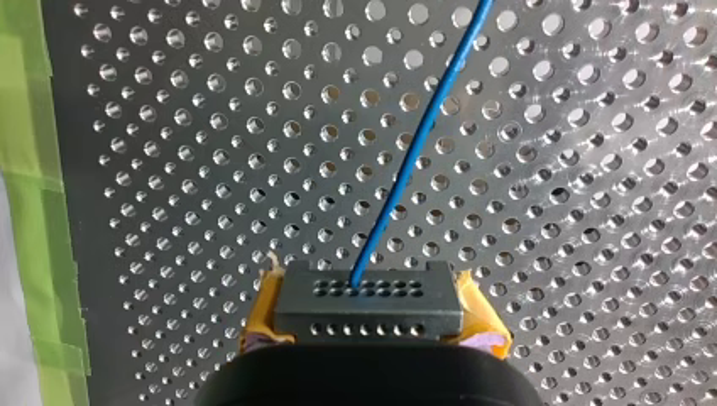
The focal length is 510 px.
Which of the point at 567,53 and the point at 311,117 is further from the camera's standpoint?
the point at 311,117

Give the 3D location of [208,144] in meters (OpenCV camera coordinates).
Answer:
(-0.083, -0.040, 0.279)

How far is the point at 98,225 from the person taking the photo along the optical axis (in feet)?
1.029

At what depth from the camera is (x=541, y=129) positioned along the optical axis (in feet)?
0.816

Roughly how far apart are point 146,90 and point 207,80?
0.116 ft

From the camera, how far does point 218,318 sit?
13.16 inches

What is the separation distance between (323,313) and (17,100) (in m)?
0.267

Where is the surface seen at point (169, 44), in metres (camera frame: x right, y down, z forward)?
(-0.097, -0.088, 0.260)

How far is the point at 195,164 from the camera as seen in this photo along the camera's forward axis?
286mm

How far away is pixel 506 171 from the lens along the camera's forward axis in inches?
10.33

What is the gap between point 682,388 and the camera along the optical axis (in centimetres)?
29.9

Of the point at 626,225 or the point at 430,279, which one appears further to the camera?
the point at 626,225

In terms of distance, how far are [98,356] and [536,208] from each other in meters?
0.310

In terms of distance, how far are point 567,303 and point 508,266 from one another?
0.041m

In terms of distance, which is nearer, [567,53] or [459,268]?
[567,53]

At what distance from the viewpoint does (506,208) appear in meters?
0.269

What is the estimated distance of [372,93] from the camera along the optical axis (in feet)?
0.844
